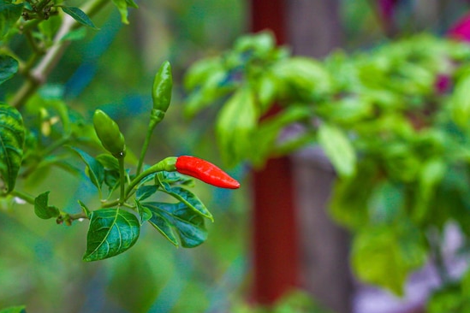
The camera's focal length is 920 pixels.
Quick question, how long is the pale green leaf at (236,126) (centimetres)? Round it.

My estimate is 5 cm.

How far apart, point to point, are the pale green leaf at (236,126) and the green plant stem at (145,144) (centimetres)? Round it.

Around 24 cm, point to point.

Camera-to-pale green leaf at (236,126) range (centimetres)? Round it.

Somewhere near 61 cm.

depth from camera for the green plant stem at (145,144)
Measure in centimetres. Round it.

It's roughly 38 cm from the lens.

